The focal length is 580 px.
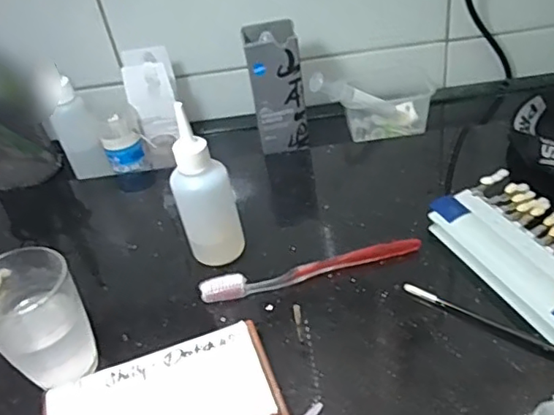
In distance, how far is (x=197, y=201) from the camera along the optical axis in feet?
1.583

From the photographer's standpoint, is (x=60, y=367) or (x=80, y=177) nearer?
(x=60, y=367)

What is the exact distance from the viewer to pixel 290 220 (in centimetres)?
72.6

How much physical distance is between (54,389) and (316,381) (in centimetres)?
18.4

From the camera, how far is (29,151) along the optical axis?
2.267 ft

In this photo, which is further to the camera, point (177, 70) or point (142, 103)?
point (177, 70)

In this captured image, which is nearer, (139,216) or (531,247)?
(531,247)

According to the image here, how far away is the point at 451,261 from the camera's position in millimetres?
477

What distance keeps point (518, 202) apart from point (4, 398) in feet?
1.451

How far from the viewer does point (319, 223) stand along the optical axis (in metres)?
0.734

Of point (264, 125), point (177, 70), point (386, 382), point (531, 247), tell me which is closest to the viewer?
point (386, 382)

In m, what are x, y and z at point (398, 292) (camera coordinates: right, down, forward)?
(0.099, 0.069, 0.457)

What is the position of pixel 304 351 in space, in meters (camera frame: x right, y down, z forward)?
(0.020, 0.107, 0.424)

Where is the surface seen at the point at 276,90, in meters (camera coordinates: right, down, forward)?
(0.001, -0.123, 0.624)

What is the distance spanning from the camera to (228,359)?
40.8 centimetres

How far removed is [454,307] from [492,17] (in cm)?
43.1

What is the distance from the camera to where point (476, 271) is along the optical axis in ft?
1.505

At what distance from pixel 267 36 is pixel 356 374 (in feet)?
1.189

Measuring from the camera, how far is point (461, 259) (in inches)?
18.57

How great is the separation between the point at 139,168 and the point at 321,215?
0.226 meters

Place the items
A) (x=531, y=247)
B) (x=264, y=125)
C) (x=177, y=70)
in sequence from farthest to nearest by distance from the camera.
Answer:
(x=177, y=70) → (x=264, y=125) → (x=531, y=247)

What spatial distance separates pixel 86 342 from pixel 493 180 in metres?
0.372

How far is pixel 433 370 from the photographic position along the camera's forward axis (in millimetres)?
394
